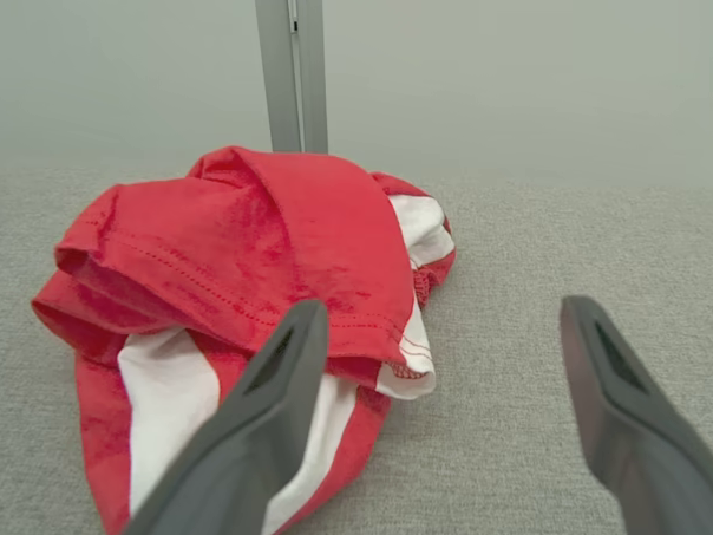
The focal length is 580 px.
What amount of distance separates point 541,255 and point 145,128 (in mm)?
628

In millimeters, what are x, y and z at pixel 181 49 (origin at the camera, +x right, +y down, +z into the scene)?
(-213, -270, 744)

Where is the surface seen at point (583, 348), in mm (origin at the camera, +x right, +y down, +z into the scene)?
(36, 13, 89)

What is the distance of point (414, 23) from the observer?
2.254 feet

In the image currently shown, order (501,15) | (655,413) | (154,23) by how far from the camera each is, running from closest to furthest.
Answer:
(655,413) → (501,15) → (154,23)

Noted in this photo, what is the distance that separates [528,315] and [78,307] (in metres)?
0.205

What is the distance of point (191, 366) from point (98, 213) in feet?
0.216

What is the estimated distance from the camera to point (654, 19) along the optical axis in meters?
0.642

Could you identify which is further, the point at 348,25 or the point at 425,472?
the point at 348,25

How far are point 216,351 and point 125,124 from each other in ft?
2.169

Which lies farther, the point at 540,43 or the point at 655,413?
the point at 540,43

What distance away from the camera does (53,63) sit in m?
0.778

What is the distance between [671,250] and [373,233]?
0.228m

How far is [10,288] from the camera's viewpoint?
32.4cm

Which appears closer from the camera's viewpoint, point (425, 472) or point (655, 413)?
point (655, 413)

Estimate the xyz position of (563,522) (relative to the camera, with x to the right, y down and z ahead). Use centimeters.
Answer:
(7.5, 9.2, 20.3)

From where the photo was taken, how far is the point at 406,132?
2.487ft

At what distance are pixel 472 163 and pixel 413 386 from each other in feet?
1.957

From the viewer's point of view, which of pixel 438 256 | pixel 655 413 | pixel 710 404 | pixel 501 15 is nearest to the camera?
pixel 655 413

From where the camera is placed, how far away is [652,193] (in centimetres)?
44.6

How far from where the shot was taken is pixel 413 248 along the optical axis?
0.944 feet

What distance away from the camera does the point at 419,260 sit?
293mm

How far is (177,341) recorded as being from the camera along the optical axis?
0.798 feet
